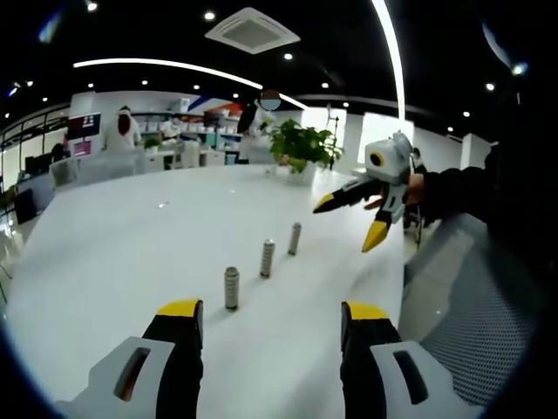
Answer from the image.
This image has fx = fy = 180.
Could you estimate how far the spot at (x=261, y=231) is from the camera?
approx. 38.9 centimetres
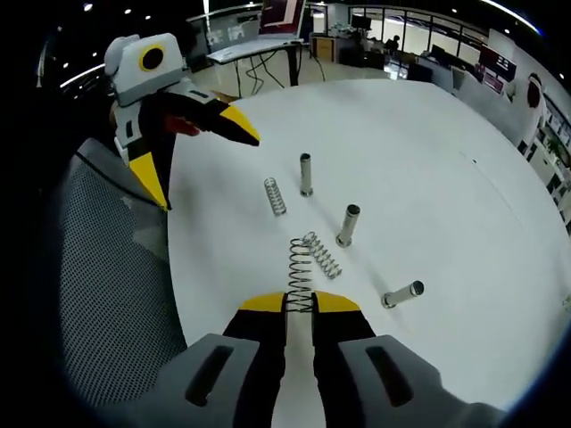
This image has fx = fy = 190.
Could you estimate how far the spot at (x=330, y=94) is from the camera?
approx. 45.2 centimetres
